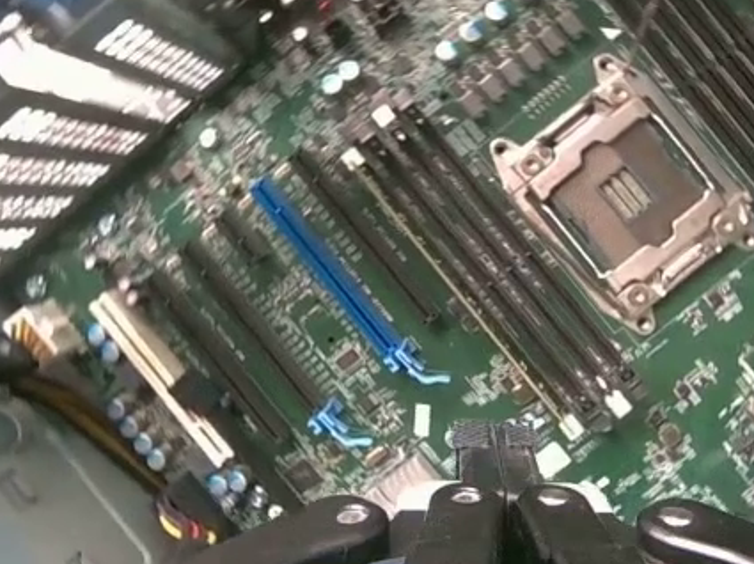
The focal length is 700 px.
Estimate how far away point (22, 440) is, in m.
0.259
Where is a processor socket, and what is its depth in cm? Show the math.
Pixel: (634, 203)
Endpoints: (564, 116), (691, 273)
Size in pixels = sqrt((691 - 564)**2 + (273 - 116)**2) = 202 px
Real size ~ 8.3 cm
Depth = focal length * real size / size in pixels = 700 * 8.3 / 202 = 28.8 cm
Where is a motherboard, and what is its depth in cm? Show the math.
Pixel: (527, 178)
Endpoints: (270, 44), (749, 511)
Size in pixels = sqrt((749 - 270)**2 + (511 - 44)**2) = 669 px
Real size ~ 28.4 cm
Depth = focal length * real size / size in pixels = 700 * 28.4 / 669 = 29.7 cm
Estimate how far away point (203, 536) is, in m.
0.256
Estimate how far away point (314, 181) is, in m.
0.288
